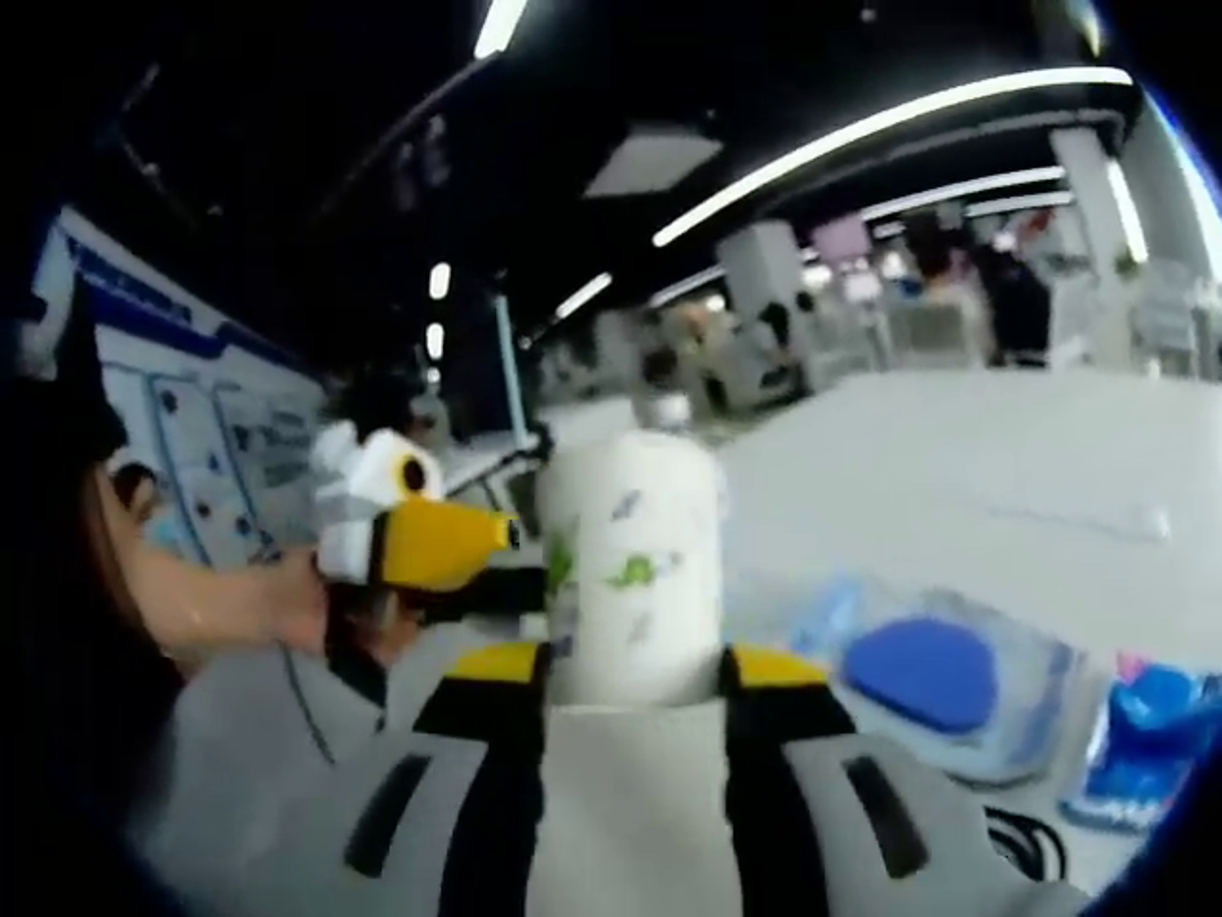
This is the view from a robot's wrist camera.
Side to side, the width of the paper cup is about 0.050 meters.
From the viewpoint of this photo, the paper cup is 0.113 meters away.
